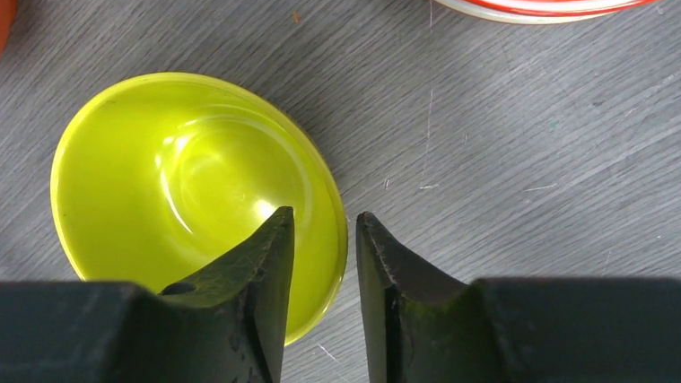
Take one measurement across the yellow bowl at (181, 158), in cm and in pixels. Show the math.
Real span: about 10.8 cm
Edge pixels: (57, 150), (345, 241)
Span in pixels = sqrt((345 - 57)^2 + (241 - 150)^2) = 302 px
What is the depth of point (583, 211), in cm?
16.6
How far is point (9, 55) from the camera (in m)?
0.183
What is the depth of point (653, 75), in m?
0.146
